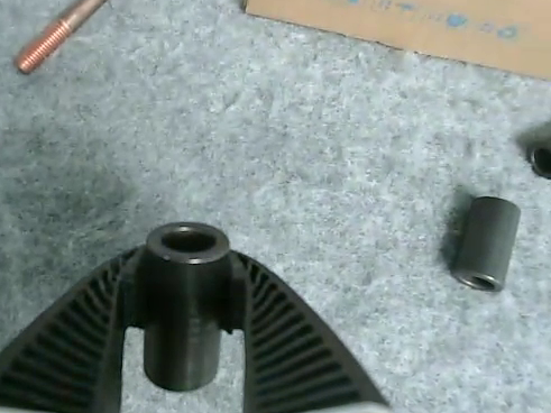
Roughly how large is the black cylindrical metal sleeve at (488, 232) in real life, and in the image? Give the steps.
Real size ≈ 3.6 cm
Edge pixels: (475, 287), (497, 198)
Apparent size = √((497 - 475)² + (287 - 198)²) = 92 px
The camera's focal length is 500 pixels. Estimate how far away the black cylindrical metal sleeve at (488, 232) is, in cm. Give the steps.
Depth = focal length · real size / apparent size = 500 · 3.6 / 92 = 19.6 cm
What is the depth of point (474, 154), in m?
0.222
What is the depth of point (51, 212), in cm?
20.5
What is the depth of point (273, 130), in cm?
22.3
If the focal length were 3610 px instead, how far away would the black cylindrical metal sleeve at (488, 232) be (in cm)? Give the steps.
Depth = focal length · real size / apparent size = 3610 · 3.6 / 92 = 141.3 cm
